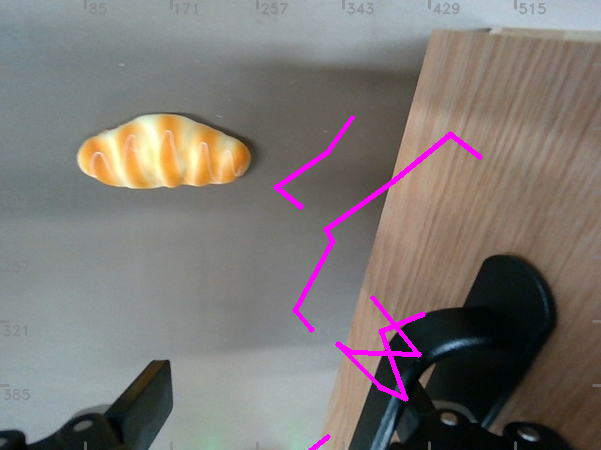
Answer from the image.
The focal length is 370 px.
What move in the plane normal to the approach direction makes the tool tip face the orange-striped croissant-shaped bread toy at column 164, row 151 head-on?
left by 3.8 inches, then up by 3.7 inches
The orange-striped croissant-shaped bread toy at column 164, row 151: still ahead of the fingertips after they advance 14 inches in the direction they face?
no
